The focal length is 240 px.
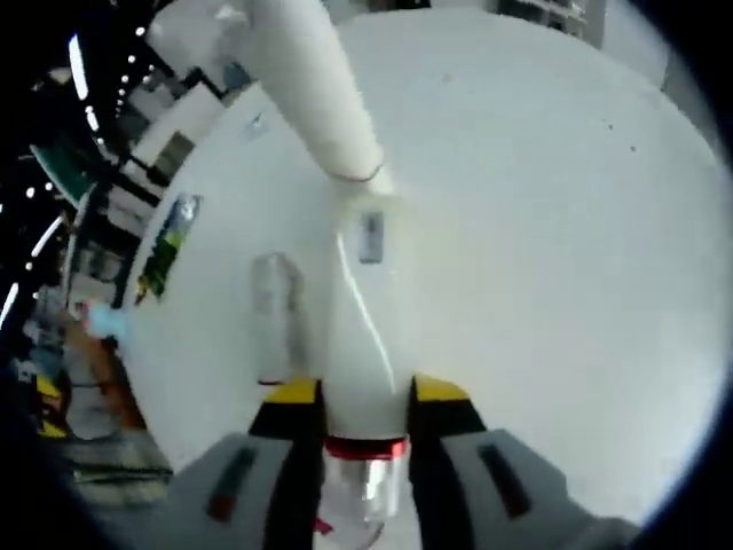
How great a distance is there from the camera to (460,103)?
0.579 ft

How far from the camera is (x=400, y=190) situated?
0.164 metres

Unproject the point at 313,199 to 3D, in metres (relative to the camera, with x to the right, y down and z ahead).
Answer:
(-0.045, -0.059, 0.187)

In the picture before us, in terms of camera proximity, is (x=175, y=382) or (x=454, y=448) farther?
(x=175, y=382)

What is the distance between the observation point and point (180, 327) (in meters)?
0.203

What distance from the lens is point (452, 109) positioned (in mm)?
177

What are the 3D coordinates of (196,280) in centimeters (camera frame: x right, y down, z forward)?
(-18.6, 0.8, 21.2)

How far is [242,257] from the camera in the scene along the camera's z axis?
195 mm

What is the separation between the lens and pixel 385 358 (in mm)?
96

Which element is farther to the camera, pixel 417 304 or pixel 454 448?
pixel 417 304

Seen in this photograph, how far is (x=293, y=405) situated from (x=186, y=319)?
20.9cm

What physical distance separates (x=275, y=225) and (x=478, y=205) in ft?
0.524

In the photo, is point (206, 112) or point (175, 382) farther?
point (206, 112)

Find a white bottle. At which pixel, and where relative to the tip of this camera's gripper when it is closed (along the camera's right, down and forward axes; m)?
(364, 344), offset (-0.013, -0.025, -0.030)

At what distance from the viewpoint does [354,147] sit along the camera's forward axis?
0.110 meters

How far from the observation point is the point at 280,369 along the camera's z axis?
0.120 meters

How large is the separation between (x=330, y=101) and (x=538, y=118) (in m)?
0.202

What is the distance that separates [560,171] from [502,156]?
0.051 metres
